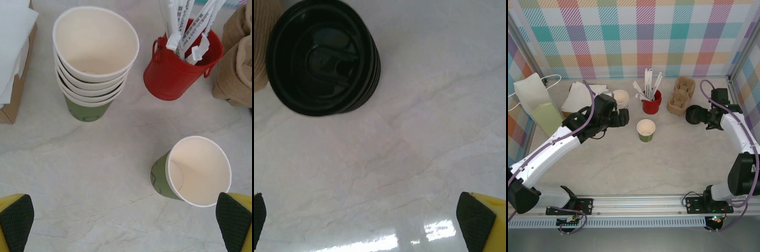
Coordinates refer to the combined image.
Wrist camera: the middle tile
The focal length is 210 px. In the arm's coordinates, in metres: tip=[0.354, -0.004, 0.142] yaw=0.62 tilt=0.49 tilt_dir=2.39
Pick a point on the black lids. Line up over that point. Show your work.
Black lids: at (324, 58)
Going straight down, the gripper lands at: (373, 162)
Error right in the image ≈ -0.037 m
Error up in the image ≈ 0.096 m
Image right, in the arm's axes = (cos(yaw), sin(yaw)) = (cos(0.62), sin(0.62)) = (0.814, 0.581)
Image up, in the arm's axes = (-sin(yaw), cos(yaw)) = (-0.581, 0.814)
Move = error right × image right + error up × image up = -0.037 × (0.814, 0.581) + 0.096 × (-0.581, 0.814) = (-0.086, 0.057) m
Target = tip + move = (0.354, -0.004) + (-0.086, 0.057) = (0.268, 0.053) m
Distance to move = √((-0.086)² + 0.057²) = 0.103 m
Lined up to begin with (within 0.02 m)? 0.103 ≥ 0.02, so no
